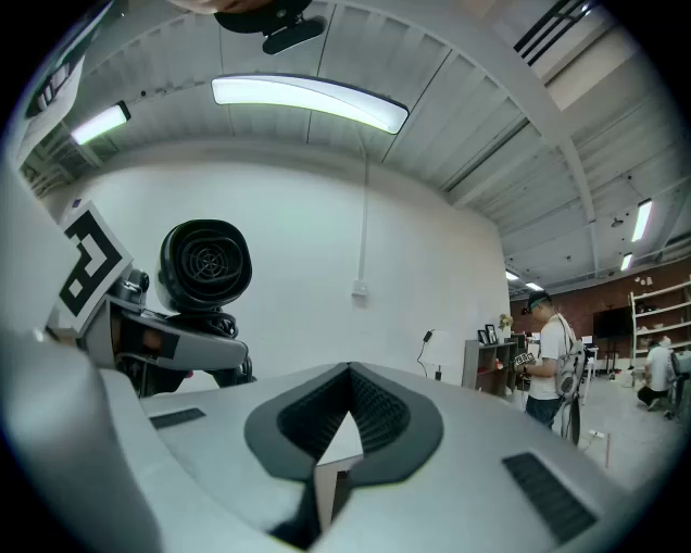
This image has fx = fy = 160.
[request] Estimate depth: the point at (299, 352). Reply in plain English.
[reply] 0.879 meters from the camera.
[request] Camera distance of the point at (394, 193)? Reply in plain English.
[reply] It's roughly 1.332 meters from the lens.
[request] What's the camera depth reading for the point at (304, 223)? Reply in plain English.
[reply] 1.062 meters.
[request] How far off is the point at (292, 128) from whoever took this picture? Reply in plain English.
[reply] I'd estimate 1.110 meters.
